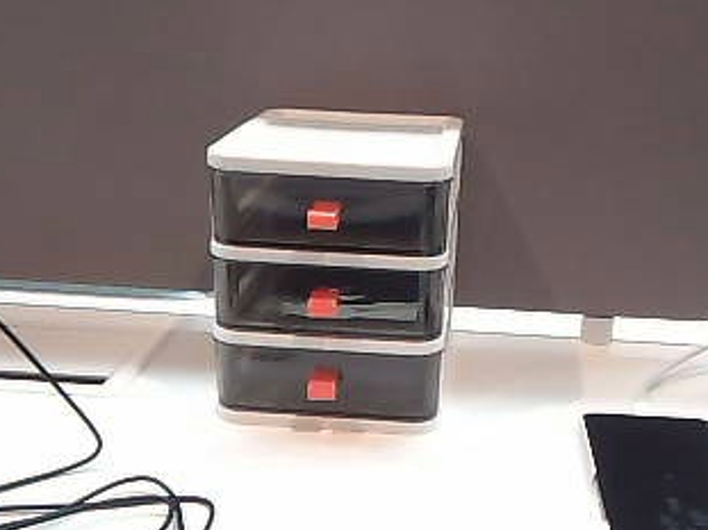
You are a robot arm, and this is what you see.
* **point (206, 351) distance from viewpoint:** 694 mm
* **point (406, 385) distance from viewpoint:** 573 mm
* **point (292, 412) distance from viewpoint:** 588 mm
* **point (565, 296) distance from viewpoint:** 712 mm
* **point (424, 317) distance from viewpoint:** 564 mm
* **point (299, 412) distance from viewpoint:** 588 mm
